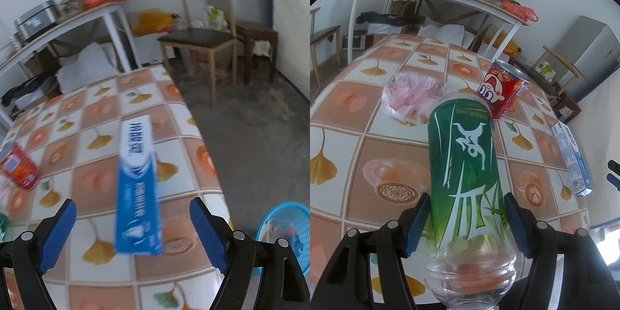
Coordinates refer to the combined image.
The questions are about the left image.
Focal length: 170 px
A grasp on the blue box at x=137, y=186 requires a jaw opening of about 4.7 cm.
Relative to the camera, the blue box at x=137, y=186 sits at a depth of 18.9 cm.
